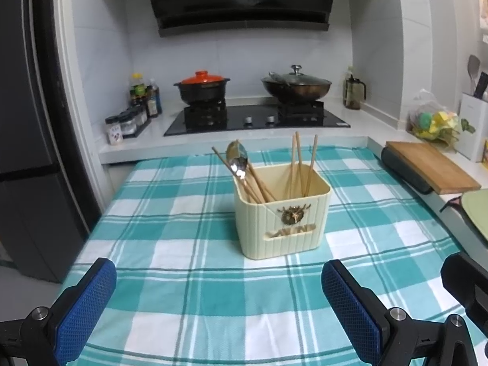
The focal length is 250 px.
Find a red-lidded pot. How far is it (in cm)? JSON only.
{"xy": [200, 87], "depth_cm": 95.0}
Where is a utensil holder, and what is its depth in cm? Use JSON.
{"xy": [260, 222], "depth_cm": 38.6}
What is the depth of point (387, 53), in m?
0.778
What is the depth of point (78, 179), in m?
0.838
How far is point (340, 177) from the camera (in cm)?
64.9
